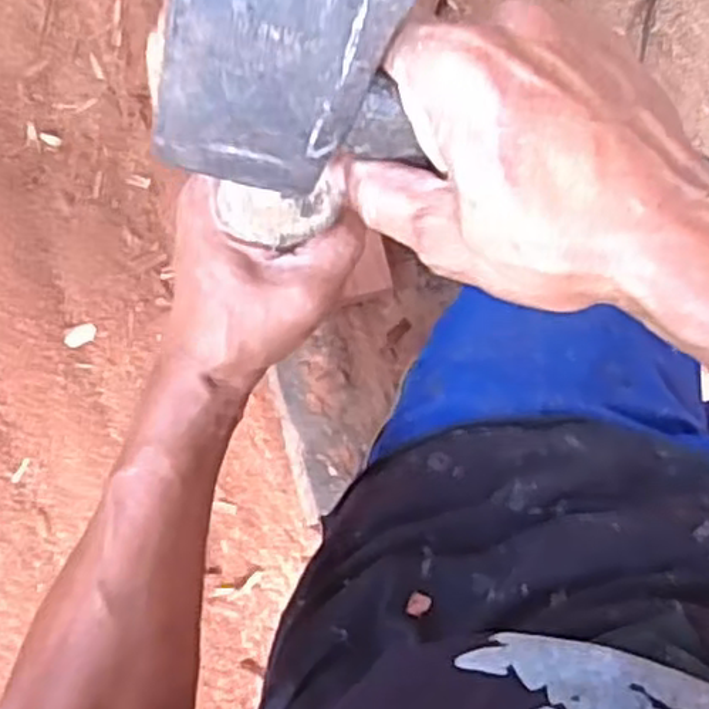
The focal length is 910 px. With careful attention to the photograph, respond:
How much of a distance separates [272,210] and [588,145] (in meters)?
0.161

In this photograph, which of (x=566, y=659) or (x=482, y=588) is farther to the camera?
(x=482, y=588)

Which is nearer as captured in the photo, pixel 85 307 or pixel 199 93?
pixel 199 93

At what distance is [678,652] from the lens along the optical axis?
15.37 inches

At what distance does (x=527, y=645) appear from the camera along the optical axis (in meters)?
0.379

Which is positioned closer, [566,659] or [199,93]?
[199,93]

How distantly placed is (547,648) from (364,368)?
0.292 m

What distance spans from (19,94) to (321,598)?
518mm

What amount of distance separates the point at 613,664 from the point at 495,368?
0.201 metres

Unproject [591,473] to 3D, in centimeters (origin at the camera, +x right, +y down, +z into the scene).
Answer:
(12.7, 6.3, 48.4)

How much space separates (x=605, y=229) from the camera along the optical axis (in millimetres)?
272

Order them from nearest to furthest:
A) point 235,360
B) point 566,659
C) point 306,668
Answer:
point 566,659
point 235,360
point 306,668

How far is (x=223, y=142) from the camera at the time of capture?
30.0 centimetres

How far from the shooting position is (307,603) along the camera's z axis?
19.56 inches

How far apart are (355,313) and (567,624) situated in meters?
0.280

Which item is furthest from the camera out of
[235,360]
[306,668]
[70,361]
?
[70,361]

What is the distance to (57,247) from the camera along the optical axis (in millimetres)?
759

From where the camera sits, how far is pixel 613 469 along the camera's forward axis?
48.7 cm

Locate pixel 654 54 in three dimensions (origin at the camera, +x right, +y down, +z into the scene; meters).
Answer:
(0.438, -0.439, 1.295)

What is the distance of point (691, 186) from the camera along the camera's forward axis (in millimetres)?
277

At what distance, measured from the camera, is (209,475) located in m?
0.434

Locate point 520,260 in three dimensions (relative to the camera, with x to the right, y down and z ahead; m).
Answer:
(0.052, -0.029, 0.279)

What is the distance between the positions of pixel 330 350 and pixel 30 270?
292 millimetres
